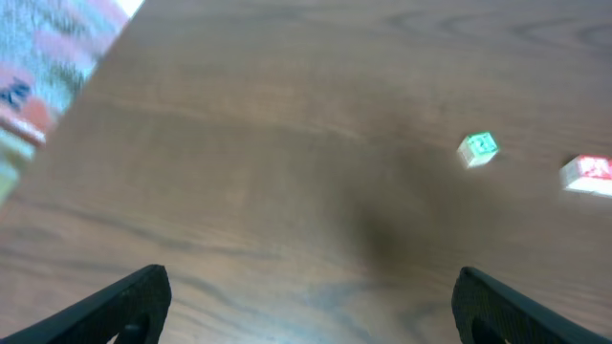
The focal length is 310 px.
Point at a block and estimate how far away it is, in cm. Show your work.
Location: (479, 148)
Edge pixels: (470, 135), (485, 163)
Apparent span = sqrt((485 - 470)^2 + (163 - 135)^2) = 32 px
Physical span ≈ 3.9 cm
Distance = focal length * physical span / apparent span = 310 * 3.9 / 32 = 37.8 cm
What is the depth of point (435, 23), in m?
0.515
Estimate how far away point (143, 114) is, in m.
0.493
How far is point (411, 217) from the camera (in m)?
0.374
